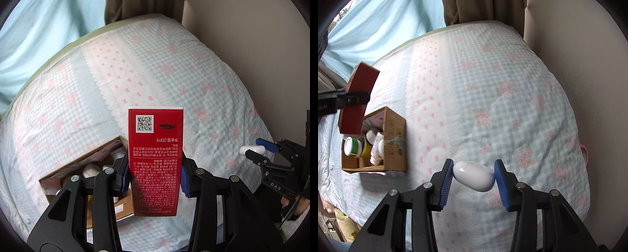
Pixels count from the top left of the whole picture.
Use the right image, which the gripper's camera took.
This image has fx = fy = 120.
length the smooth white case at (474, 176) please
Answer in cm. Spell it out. four centimetres
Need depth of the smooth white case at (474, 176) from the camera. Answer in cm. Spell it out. nine centimetres
